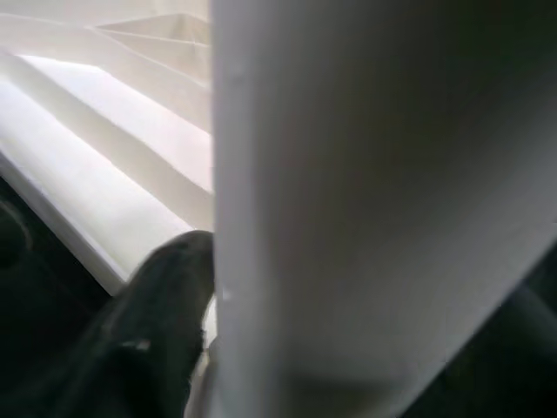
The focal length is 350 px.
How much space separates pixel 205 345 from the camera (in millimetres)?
71

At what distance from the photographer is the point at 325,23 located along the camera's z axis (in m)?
0.097

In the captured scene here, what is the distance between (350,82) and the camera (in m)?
0.099

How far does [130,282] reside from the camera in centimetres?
6.7

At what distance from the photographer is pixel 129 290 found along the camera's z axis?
6.5cm

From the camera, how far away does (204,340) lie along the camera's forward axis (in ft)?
0.226
